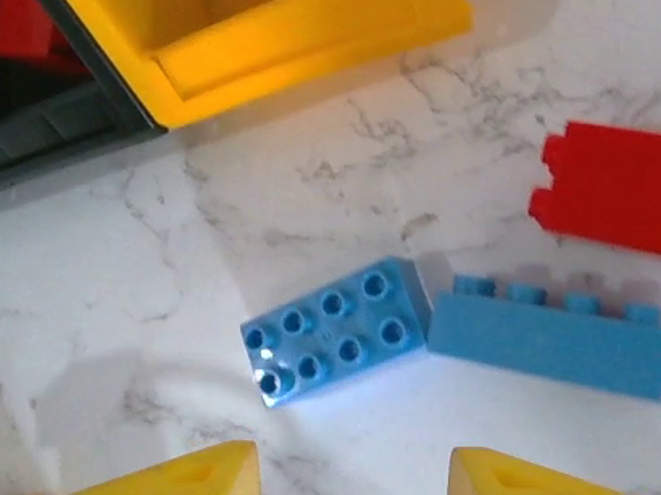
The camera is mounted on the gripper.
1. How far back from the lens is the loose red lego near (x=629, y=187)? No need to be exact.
I'd say 164mm.
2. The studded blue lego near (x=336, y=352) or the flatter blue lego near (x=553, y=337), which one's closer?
The flatter blue lego is nearer the lens.
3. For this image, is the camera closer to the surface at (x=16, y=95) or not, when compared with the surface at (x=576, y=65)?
no
